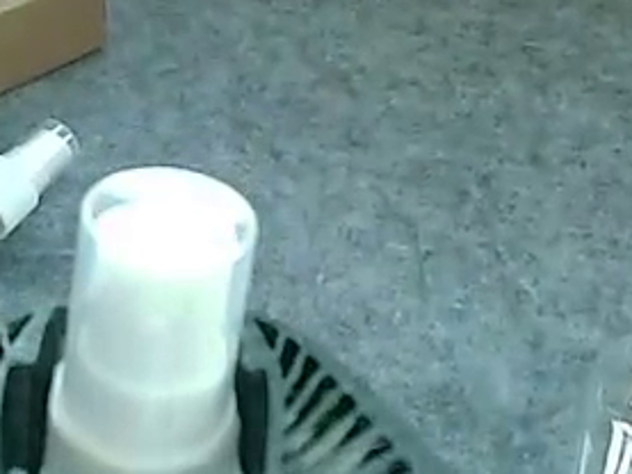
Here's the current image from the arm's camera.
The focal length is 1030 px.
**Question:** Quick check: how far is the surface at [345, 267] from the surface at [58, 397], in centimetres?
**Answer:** 21.9

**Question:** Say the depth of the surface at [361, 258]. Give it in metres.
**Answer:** 0.334

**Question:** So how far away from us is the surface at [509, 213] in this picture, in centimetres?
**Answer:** 35.0

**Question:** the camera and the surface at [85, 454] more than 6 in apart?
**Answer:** No.

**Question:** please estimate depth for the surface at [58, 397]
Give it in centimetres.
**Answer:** 11.5

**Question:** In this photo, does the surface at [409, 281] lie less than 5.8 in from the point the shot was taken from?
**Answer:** No.

